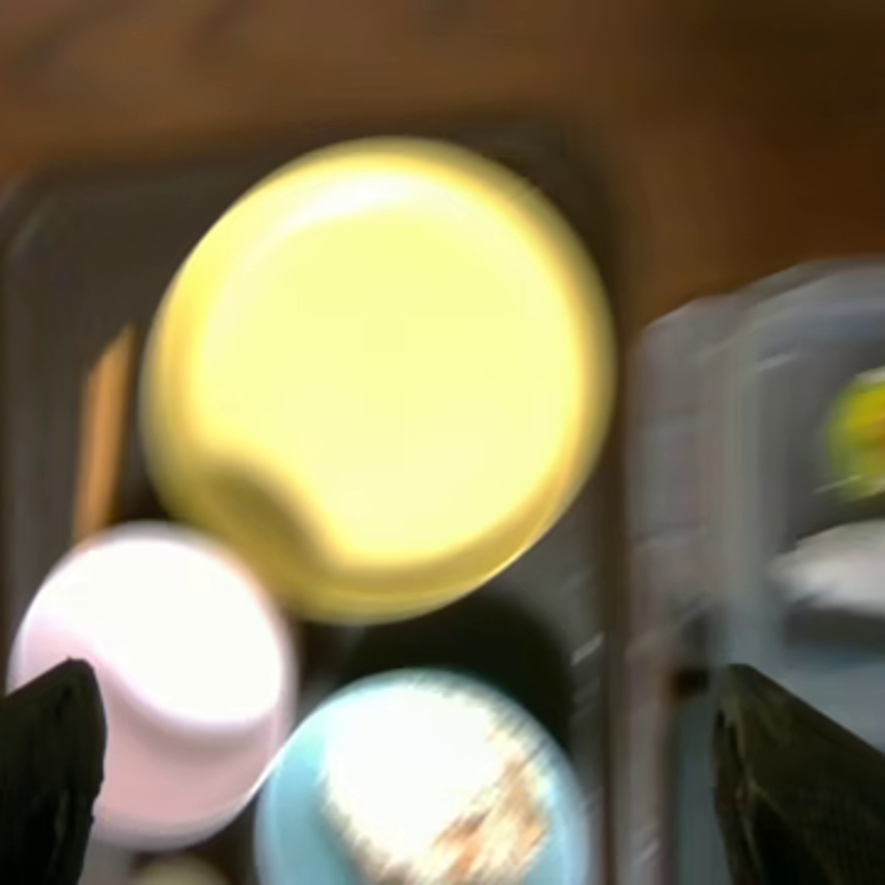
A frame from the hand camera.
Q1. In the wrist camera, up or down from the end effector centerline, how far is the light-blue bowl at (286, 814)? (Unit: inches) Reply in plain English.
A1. Looking through the wrist camera, the vertical separation between the gripper's forward line and the light-blue bowl at (286, 814) is 9 in down.

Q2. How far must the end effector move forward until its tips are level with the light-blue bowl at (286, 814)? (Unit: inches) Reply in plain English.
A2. The along-axis distance from the fingertips to the light-blue bowl at (286, 814) works out to 7 in.

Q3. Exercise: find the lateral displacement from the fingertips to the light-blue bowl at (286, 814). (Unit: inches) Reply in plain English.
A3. The left/right gap between the gripper fingers and the light-blue bowl at (286, 814) measures 2 in to the left.

